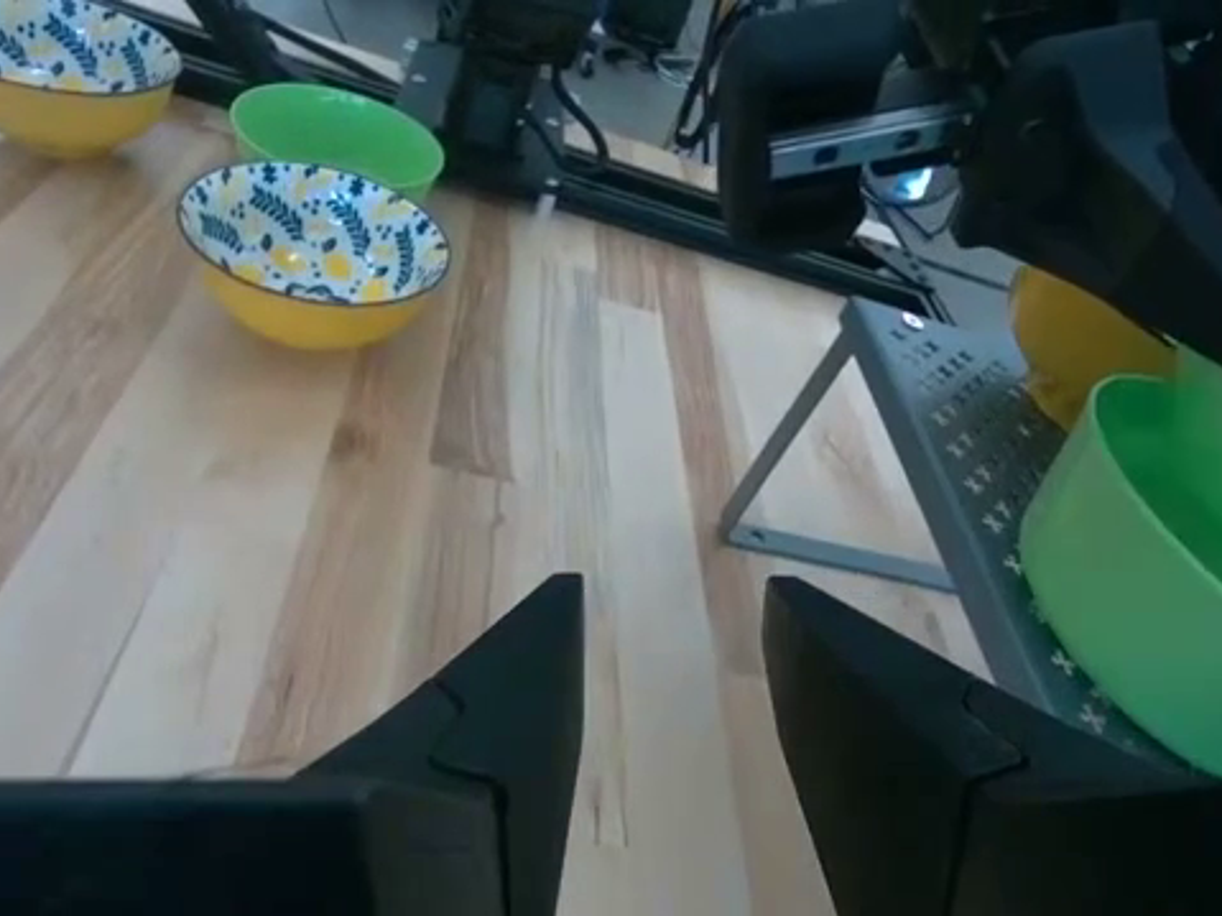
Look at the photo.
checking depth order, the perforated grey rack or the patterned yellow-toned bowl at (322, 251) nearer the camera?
The perforated grey rack.

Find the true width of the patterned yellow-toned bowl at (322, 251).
Roughly 0.114 metres.

